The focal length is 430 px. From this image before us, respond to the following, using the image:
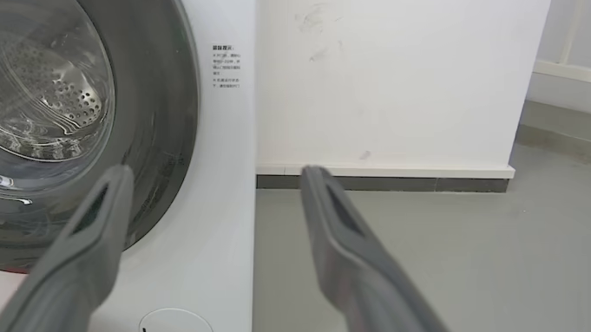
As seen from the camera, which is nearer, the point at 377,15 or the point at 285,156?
the point at 377,15

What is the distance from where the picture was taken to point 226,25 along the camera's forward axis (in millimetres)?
432

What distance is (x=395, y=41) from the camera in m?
1.06

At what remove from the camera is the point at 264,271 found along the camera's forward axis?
2.988 ft

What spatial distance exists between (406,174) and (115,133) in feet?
2.96

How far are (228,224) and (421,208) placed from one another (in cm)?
74.8

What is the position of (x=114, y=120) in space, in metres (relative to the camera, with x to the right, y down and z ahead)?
(-0.203, -0.051, 0.452)

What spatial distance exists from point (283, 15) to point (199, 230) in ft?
2.13

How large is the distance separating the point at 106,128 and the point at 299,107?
69.2 centimetres

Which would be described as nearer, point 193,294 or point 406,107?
point 193,294

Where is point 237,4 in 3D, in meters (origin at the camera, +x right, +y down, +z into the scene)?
(-0.058, -0.163, 0.423)

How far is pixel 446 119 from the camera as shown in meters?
1.16

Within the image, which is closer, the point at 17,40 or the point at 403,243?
the point at 17,40

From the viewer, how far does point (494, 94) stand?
1144 millimetres

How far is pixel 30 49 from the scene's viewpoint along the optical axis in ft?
1.48

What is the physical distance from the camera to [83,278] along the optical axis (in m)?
0.08

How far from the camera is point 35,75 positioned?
46.9 cm

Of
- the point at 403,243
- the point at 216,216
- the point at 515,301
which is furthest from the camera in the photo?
the point at 403,243

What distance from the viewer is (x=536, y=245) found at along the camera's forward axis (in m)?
1.06

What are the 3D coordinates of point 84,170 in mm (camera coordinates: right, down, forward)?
(-261, 5, 496)

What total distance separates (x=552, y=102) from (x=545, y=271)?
87.9 centimetres

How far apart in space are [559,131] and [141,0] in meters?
1.51

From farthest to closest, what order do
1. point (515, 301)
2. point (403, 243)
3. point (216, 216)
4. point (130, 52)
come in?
point (403, 243), point (515, 301), point (216, 216), point (130, 52)
